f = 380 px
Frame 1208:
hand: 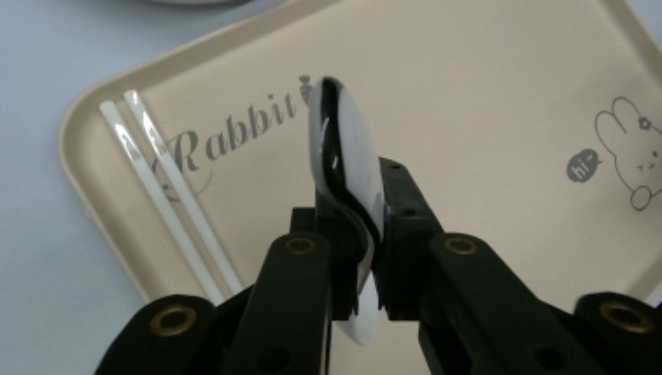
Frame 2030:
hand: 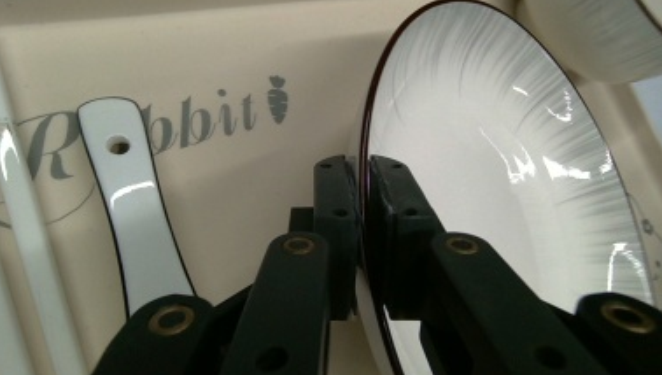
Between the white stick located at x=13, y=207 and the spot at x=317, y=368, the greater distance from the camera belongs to the white stick located at x=13, y=207.
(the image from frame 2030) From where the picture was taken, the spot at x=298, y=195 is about 143 mm away.
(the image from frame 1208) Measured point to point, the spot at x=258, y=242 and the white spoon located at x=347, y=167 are 128 mm apart.
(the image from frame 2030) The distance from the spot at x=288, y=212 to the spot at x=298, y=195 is 8 mm.
